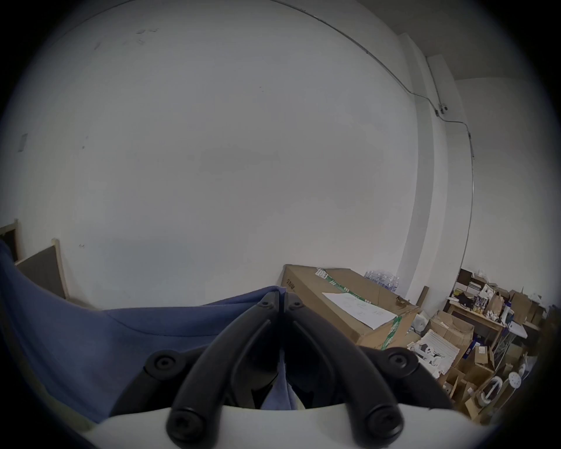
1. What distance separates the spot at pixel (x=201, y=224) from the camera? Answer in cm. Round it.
75 cm
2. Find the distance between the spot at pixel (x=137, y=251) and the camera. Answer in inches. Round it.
25 in
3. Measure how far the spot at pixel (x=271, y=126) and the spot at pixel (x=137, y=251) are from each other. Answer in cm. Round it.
95 cm
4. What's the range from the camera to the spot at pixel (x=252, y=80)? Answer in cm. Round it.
68 cm
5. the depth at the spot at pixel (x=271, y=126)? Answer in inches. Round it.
30 in
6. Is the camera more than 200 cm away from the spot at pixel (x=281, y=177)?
No
